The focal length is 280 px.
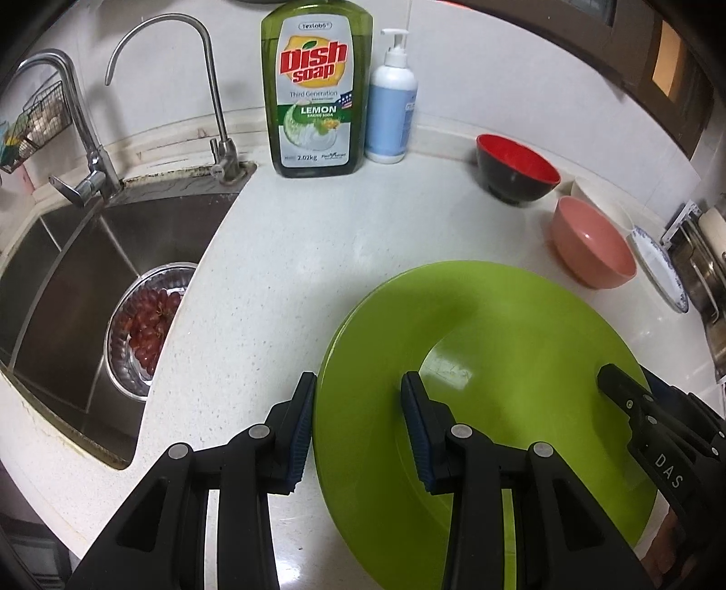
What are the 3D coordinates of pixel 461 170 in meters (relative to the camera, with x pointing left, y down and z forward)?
(-0.145, -0.196, 0.343)

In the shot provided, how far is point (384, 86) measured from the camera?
0.774 ft

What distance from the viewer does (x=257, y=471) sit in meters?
0.064

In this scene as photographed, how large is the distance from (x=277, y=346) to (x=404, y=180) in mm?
247

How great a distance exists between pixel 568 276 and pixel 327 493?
0.312 meters

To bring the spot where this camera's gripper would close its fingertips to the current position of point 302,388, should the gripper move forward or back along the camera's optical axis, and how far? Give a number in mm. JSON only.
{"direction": "back", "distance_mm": 29}

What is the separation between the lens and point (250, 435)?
74 millimetres

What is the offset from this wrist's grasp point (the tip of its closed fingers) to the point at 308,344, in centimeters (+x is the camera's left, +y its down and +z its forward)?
(3.4, -1.0, 5.6)

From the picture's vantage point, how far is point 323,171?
0.294 m

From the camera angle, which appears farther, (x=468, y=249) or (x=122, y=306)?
(x=122, y=306)

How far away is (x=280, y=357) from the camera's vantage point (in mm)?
180

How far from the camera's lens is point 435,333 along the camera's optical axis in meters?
0.152

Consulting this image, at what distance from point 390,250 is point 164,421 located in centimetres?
22.6

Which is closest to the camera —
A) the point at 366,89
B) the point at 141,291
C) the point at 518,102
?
the point at 366,89

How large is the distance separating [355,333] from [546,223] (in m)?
0.329

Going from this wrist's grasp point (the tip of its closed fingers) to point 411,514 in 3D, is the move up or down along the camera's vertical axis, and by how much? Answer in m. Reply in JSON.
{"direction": "down", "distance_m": 0.048}

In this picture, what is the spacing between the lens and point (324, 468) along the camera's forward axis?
9.0 cm

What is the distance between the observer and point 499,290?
0.162 metres

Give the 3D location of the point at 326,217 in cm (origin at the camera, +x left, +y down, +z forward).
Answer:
(3.2, -8.9, 26.1)

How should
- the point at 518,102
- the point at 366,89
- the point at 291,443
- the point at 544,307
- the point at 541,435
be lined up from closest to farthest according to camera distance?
1. the point at 291,443
2. the point at 541,435
3. the point at 544,307
4. the point at 366,89
5. the point at 518,102

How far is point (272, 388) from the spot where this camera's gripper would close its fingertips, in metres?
0.069

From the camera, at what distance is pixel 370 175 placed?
1.019 feet

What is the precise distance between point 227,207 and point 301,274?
0.198 meters

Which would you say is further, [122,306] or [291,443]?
[122,306]

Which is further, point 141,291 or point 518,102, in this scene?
point 141,291

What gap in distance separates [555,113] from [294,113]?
37.5 centimetres

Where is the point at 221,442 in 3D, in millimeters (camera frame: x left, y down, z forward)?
(86, 84, 144)
